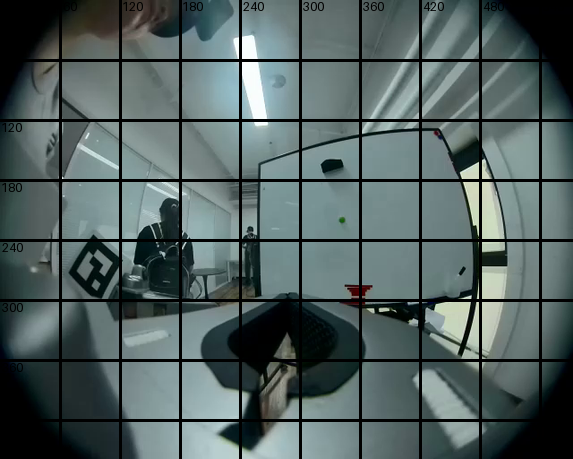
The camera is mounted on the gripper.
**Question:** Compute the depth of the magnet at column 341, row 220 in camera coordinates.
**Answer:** 2 ft.

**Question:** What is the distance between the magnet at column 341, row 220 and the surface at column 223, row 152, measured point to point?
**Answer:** 12 ft.

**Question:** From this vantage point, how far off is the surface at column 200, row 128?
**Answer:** 7 ft.

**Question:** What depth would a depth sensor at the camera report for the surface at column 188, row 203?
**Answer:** 8 ft.

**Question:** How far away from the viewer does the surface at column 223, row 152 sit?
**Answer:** 10 ft.

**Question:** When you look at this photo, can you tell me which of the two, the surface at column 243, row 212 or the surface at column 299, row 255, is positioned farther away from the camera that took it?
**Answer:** The surface at column 243, row 212.

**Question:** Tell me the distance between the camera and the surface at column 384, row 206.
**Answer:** 2 ft.

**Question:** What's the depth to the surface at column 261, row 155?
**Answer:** 11 ft.

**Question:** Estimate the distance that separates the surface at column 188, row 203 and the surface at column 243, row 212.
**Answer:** 7 ft.

